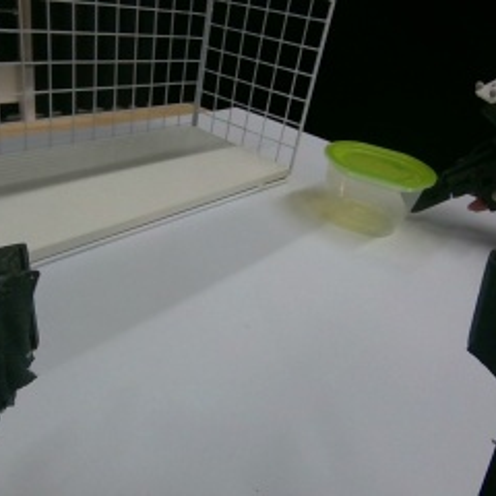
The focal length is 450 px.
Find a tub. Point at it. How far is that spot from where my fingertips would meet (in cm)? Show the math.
Where the fingertips would meet: at (249, 278), depth ≈ 11.4 cm
Tub: at (377, 187), depth ≈ 42.9 cm
Forward = object depth - fingertip depth = 42.9 - 11.4 = 31.5 cm
Right of the fingertips ≈ 14.9 cm
Down from the fingertips ≈ -6.6 cm
Total distance = sqrt(forward^2 + right^2 + down^2) = sqrt(31.5^2 + 14.9^2 + (-6.6)^2) = 35.5 cm
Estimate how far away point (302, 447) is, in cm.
21.5
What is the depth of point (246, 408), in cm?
23.0
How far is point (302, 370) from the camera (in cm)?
26.0
